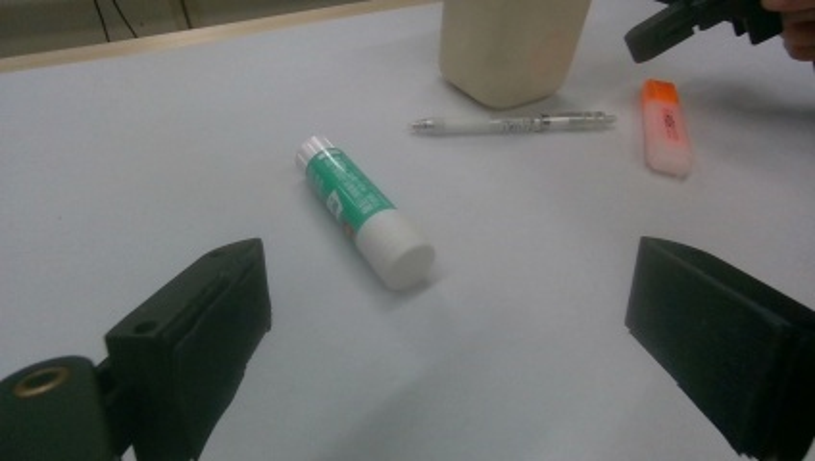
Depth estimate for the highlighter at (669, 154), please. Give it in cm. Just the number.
25.8

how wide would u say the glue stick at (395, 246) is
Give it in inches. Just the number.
0.9

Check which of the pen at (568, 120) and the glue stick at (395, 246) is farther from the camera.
pen

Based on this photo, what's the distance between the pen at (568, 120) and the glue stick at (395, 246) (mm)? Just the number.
184

